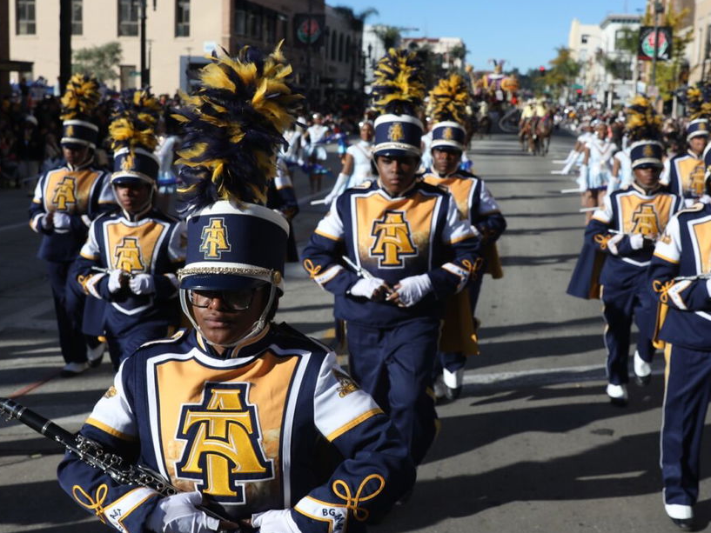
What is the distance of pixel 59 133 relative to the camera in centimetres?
2476

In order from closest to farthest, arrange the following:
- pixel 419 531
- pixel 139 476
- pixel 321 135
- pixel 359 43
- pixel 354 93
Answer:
pixel 139 476, pixel 419 531, pixel 321 135, pixel 354 93, pixel 359 43

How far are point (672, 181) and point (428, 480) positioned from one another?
4869 mm

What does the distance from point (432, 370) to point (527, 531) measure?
1056mm

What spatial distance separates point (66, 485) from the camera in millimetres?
2927

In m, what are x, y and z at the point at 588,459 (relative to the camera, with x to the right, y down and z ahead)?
(1.59, 1.32, 6.63)

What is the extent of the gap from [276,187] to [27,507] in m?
4.90

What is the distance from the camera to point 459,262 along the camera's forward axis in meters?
5.94

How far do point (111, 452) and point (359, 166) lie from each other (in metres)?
11.7

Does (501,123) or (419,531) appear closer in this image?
(419,531)

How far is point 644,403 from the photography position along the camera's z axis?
794 cm

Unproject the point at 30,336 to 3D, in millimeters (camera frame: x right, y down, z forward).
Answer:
(-3206, 688, 9723)

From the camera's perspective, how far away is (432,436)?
230 inches

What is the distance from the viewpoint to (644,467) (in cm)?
649

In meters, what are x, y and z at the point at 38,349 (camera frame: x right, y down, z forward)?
(-2.97, 0.78, 9.24)

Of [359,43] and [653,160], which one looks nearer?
[653,160]

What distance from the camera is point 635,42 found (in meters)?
54.6

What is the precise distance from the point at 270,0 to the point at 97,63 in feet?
49.8

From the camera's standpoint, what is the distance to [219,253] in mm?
2873

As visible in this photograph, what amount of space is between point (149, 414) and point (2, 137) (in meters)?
23.5

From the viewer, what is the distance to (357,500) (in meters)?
2.78

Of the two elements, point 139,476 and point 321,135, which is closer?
point 139,476

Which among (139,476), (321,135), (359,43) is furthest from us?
(359,43)
